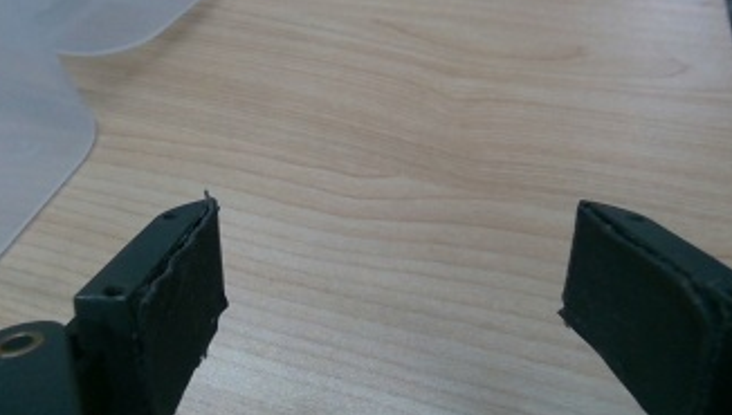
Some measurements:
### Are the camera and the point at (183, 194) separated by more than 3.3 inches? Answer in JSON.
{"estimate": true}

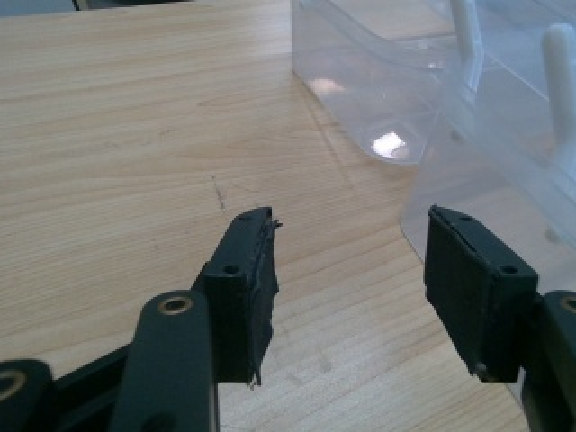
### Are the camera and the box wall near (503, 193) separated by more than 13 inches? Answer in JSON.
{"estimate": false}

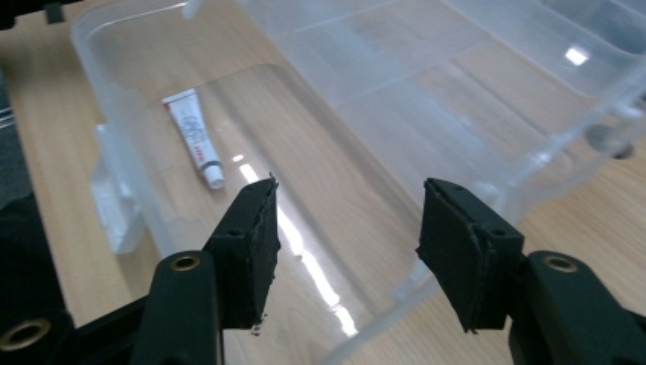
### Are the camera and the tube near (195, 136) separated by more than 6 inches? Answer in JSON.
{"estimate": true}

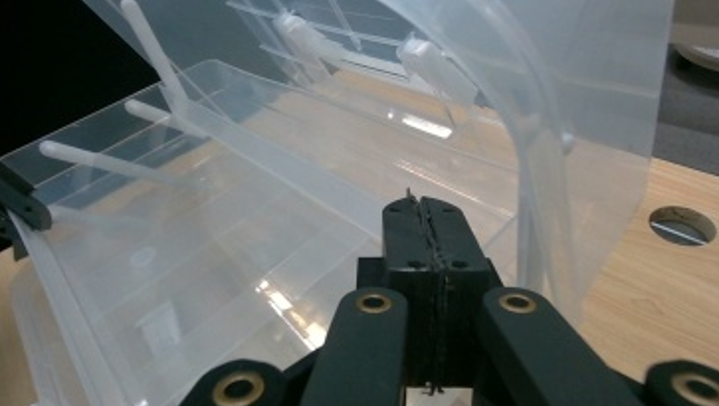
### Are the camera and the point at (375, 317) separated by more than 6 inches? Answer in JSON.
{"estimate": false}

